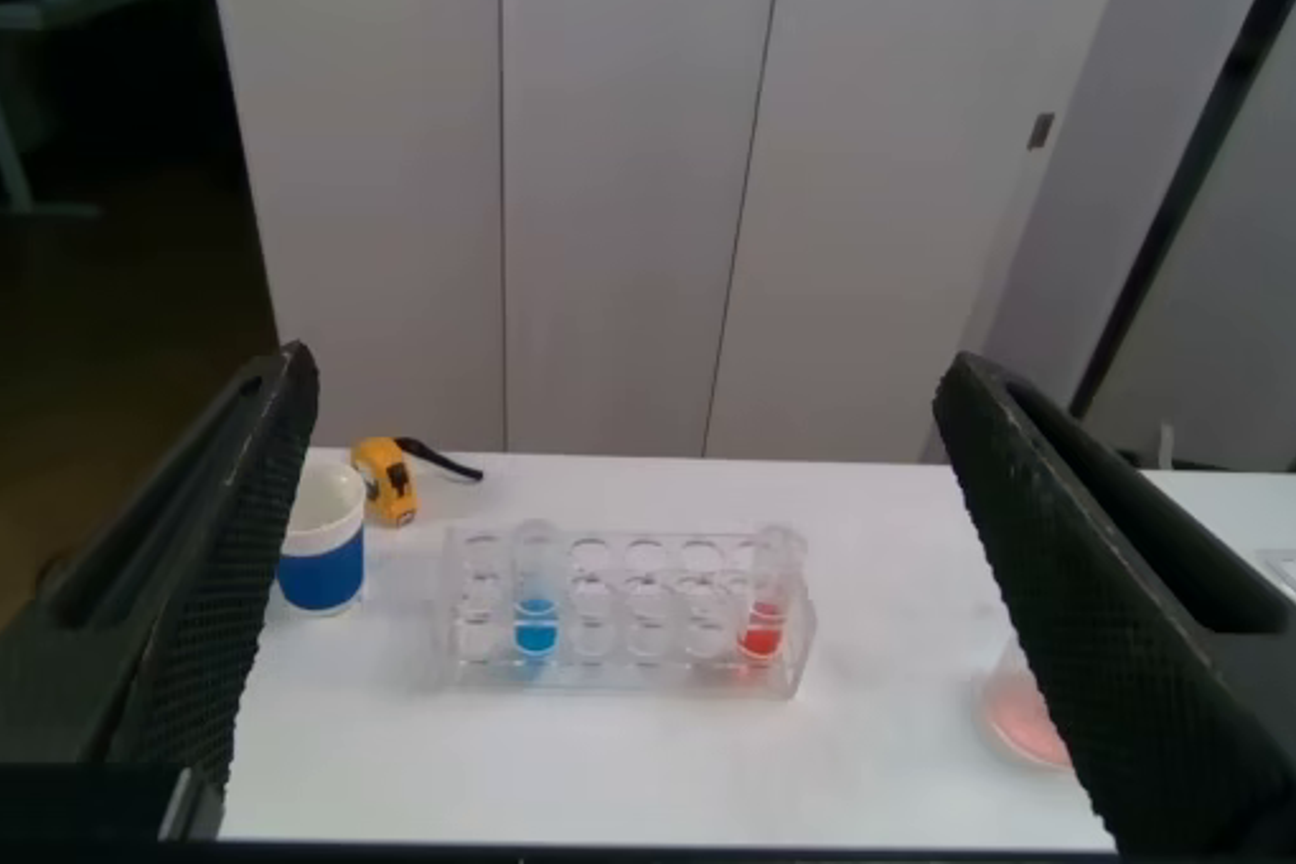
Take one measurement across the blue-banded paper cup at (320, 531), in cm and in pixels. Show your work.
Physical span ≈ 10.3 cm
Opposite edges: (318, 611), (323, 464)
Apparent span = √((323 − 318)² + (611 − 464)²) = 147 px
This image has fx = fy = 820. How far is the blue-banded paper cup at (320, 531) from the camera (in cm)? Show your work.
Depth = focal length × physical span / apparent span = 820 × 10.3 / 147 = 57.5 cm
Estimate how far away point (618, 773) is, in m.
0.49
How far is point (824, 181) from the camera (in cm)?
120.3
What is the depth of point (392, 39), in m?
1.13
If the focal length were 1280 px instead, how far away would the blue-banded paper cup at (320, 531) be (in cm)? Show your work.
Depth = focal length × physical span / apparent span = 1280 × 10.3 / 147 = 89.7 cm
